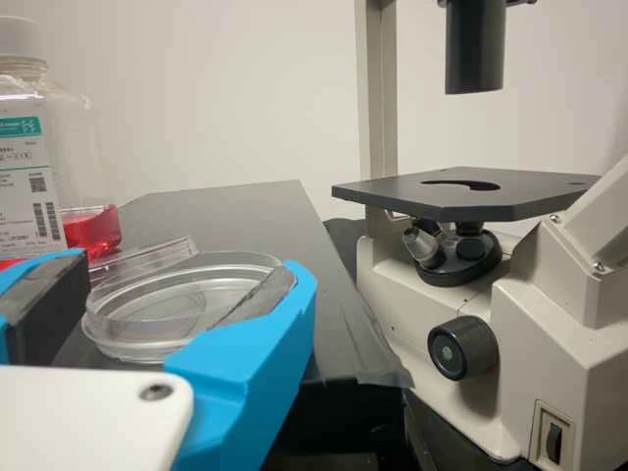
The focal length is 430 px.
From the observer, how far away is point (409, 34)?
690 mm

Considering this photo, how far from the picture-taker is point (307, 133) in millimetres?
815

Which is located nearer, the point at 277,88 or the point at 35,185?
the point at 35,185

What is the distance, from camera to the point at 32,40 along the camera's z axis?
26.3cm

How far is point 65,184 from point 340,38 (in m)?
0.61

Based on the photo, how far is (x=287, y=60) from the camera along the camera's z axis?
78.8 cm

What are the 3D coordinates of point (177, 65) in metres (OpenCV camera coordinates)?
(-0.264, -0.324, 0.825)

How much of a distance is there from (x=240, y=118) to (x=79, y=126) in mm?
572

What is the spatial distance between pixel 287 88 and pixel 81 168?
1.882 feet

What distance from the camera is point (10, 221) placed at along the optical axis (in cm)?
26.0

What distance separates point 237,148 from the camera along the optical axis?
84.8 cm

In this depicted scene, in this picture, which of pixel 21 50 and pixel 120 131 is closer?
pixel 21 50

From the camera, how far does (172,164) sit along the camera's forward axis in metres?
0.88

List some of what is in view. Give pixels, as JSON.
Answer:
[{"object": "shallow petri dish", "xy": [183, 305]}, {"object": "microscope", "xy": [491, 294]}]

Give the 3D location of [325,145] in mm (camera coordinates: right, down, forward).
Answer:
(20, -170, 817)

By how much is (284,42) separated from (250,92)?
4.25 inches

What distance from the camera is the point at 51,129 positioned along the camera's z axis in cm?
27.3
